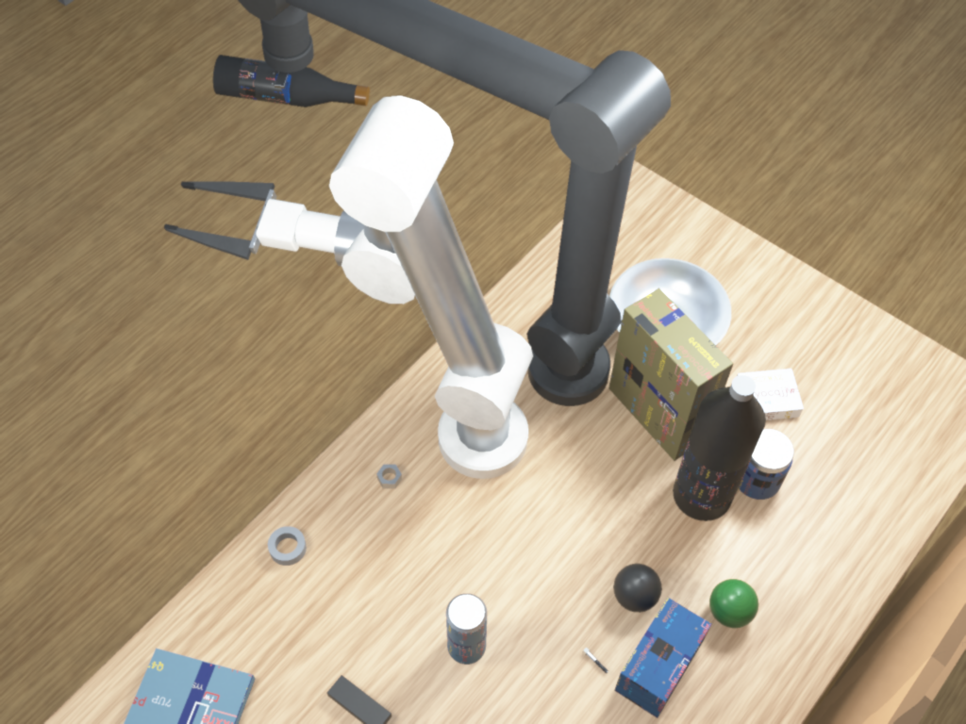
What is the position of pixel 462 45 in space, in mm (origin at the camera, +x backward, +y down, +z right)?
(-1419, -380, -24)

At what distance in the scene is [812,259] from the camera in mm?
2841

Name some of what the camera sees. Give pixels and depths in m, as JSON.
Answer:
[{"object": "ball", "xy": [637, 587], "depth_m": 1.601}]

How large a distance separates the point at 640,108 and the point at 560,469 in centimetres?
62.9

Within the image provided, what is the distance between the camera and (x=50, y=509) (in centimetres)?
247.0

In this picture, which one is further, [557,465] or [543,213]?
[543,213]

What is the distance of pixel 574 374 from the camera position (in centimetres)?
173.8

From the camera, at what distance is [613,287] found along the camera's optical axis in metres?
1.892

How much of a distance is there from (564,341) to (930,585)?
602mm

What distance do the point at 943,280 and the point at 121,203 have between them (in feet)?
6.558

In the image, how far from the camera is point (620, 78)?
52.26 inches

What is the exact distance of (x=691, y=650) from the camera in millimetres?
1542

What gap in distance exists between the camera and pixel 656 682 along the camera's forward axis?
151.9cm

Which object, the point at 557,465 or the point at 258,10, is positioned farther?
the point at 557,465

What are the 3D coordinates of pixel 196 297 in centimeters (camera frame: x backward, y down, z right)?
(-276.3, -15.1, -66.9)

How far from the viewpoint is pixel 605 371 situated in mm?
1819

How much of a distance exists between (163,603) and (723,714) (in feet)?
4.068

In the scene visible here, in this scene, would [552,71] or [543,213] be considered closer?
[552,71]
